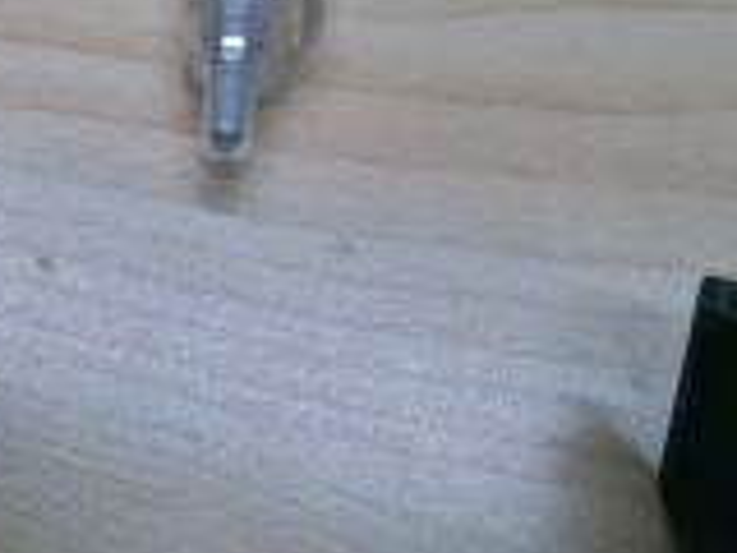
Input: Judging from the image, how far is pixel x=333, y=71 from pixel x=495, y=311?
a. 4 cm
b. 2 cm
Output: a
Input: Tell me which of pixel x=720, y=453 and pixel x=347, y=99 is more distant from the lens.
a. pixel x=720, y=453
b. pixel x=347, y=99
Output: b
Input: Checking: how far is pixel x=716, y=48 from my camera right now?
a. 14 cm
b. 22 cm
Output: a
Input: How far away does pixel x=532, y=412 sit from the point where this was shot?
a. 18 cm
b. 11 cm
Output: b
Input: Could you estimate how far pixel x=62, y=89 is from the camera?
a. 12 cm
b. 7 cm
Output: a
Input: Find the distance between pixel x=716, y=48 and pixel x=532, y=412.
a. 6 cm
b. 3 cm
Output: a
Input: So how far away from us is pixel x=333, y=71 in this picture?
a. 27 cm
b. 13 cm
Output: b
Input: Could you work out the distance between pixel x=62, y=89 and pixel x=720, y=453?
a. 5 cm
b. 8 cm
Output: b
